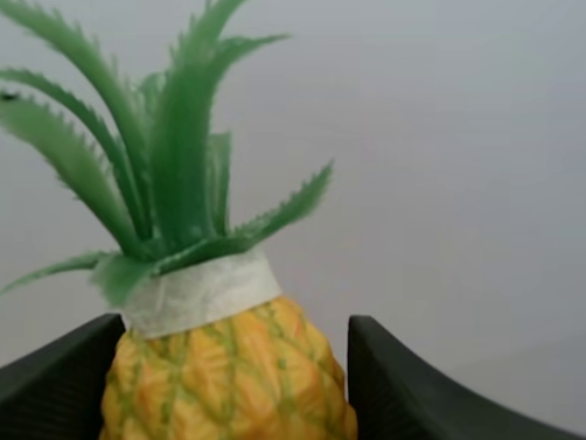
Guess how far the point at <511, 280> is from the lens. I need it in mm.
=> Maybe 302 mm.
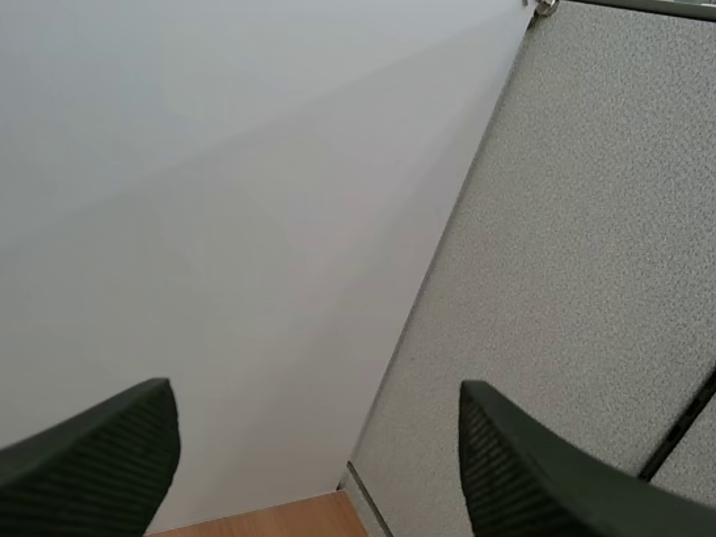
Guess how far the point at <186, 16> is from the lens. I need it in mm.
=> Maybe 331 mm.
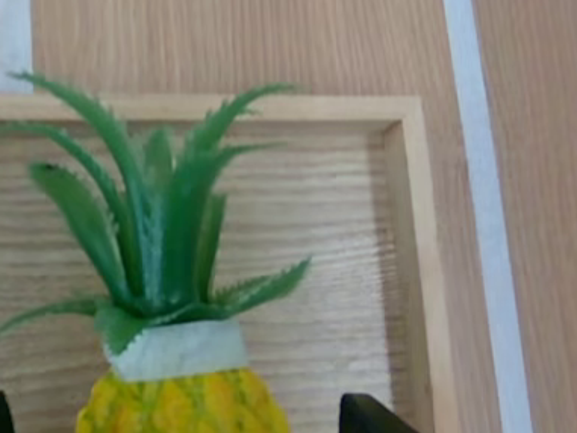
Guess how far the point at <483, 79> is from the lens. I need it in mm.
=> Maybe 230 mm.
